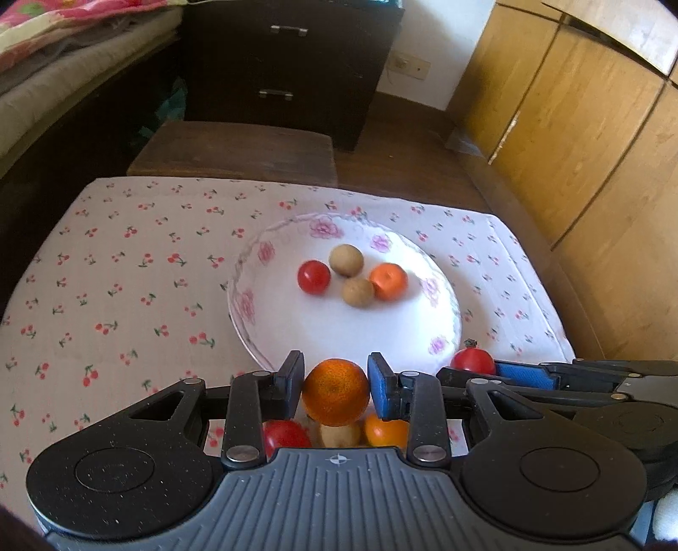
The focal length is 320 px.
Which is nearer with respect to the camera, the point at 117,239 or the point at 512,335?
the point at 117,239

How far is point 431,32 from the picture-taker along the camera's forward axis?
917mm

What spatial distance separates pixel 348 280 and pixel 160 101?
68.5 centimetres

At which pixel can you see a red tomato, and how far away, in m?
(314,276), 0.252 m

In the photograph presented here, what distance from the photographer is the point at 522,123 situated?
0.79m

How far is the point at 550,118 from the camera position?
67.1cm

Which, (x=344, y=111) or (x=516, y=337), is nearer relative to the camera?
(x=516, y=337)

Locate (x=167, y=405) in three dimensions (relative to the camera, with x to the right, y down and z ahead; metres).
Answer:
(-0.051, 0.035, 0.080)

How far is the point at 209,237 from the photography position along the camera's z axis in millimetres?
289

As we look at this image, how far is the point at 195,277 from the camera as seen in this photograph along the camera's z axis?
10.02 inches

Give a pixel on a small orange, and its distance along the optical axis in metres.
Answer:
[388, 281], 0.269 metres

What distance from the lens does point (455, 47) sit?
963 millimetres

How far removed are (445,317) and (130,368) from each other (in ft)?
0.82

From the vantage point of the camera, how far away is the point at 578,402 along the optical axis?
88 millimetres

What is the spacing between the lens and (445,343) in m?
0.24

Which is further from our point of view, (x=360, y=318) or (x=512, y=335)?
(x=512, y=335)

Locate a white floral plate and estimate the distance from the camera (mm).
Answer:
(297, 339), 236 mm

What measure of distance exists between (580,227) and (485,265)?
0.52 metres

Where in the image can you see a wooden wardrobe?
[593, 127]

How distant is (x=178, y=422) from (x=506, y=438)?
0.08 metres

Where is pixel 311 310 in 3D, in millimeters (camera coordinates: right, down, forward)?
(-22, 19, 256)
